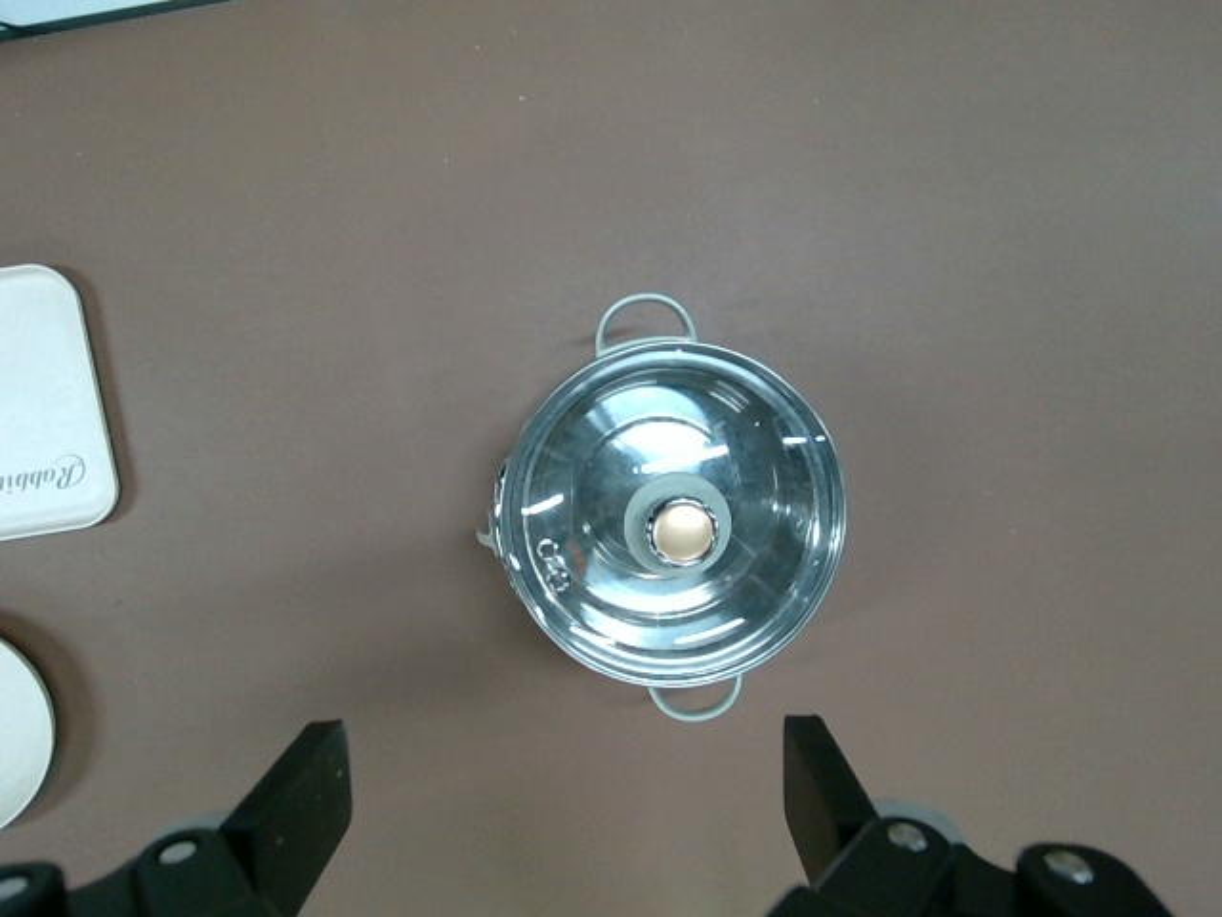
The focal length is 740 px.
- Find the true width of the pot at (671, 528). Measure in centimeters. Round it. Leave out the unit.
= 24
